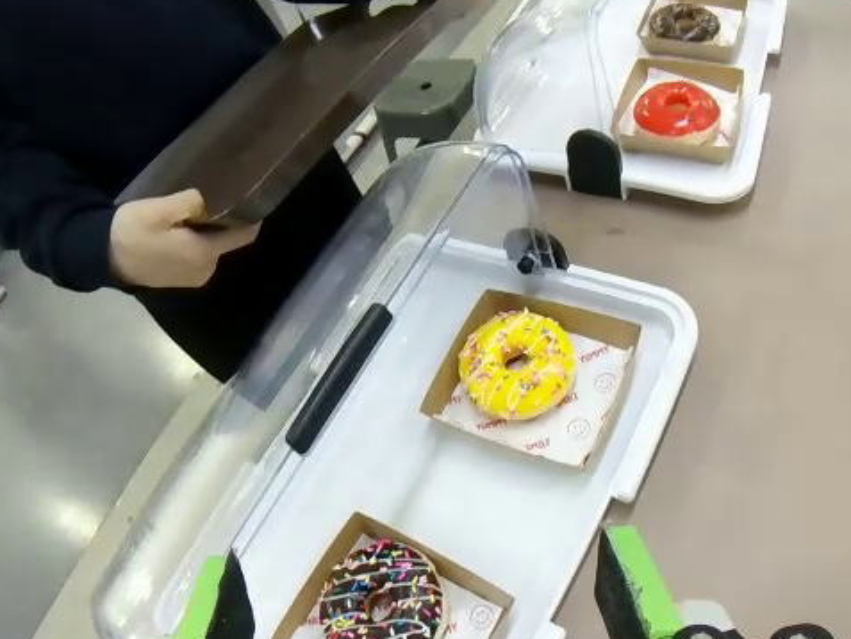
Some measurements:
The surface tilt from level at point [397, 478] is 2°.
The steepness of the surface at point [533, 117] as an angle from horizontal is 1°.
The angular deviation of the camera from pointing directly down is 39°.
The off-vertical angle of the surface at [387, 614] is 83°.
